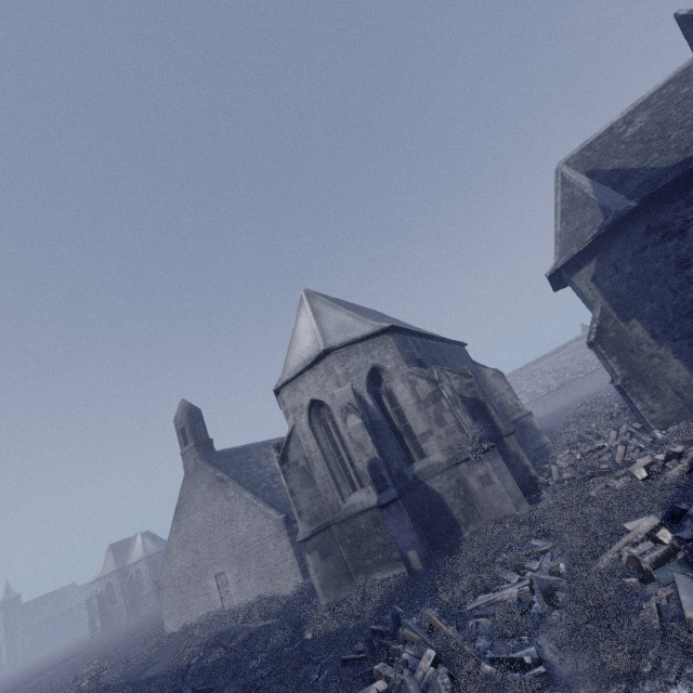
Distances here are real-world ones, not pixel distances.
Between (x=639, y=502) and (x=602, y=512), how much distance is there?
762 millimetres

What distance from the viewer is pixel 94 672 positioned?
64.8ft

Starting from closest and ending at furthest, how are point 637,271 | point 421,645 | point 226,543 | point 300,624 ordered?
point 421,645, point 300,624, point 637,271, point 226,543

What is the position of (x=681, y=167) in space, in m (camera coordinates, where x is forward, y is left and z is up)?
(10.92, -10.56, 5.65)

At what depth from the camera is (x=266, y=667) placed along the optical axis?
815 cm

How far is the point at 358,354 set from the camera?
1273 centimetres

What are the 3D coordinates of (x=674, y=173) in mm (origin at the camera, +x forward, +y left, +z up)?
(10969, -10369, 5467)

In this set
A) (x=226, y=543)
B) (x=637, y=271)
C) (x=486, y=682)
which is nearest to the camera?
(x=486, y=682)

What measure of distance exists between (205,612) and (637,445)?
2370cm

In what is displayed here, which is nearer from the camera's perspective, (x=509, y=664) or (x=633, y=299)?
(x=509, y=664)

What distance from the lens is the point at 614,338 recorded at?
44.0ft

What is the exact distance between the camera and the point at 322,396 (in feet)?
41.3

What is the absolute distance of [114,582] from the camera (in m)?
57.0

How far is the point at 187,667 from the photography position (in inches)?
419

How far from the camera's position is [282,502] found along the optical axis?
1928cm

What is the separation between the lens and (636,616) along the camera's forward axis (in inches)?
173

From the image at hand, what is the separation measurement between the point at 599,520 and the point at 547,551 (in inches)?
50.3

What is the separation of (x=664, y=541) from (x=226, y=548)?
20.6 metres

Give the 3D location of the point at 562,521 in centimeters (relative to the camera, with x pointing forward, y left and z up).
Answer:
(771, -481, -389)

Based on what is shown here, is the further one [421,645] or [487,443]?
[487,443]

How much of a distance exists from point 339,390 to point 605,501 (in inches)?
306

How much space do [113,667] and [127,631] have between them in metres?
23.0

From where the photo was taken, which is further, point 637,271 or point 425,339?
point 425,339
